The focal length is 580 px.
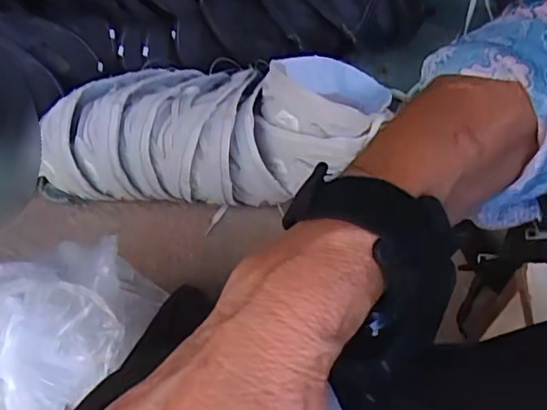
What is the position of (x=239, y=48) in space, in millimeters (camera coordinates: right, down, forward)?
(-42, -196, 720)

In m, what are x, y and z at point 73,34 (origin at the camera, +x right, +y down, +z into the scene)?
(-0.249, -0.212, 0.717)

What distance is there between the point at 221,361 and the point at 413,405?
0.342ft

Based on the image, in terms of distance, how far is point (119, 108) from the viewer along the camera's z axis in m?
0.630

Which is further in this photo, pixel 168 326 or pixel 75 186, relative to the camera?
pixel 75 186

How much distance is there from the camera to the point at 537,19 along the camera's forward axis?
235 mm

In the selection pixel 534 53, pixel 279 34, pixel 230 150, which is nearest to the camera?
pixel 534 53

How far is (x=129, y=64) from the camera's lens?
75.2cm

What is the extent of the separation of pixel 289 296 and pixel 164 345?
0.922 ft

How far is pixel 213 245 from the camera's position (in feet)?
2.263

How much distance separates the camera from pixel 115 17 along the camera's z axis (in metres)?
0.708

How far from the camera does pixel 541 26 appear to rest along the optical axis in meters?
0.231

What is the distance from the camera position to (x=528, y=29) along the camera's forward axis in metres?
0.231

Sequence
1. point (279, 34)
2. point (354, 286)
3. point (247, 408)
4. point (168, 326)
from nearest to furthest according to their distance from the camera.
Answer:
point (247, 408) < point (354, 286) < point (168, 326) < point (279, 34)

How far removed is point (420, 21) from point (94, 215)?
0.473 m

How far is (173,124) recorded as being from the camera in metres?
0.626

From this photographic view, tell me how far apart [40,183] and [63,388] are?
41.8 centimetres

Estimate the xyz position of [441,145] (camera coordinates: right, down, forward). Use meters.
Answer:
(0.065, -0.023, 0.223)

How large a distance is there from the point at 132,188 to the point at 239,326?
19.92 inches

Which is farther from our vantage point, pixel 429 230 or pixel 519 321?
pixel 519 321

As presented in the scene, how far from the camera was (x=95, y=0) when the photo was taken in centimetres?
68.7

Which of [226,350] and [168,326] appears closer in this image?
[226,350]

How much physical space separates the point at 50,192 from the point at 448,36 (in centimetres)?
57.5
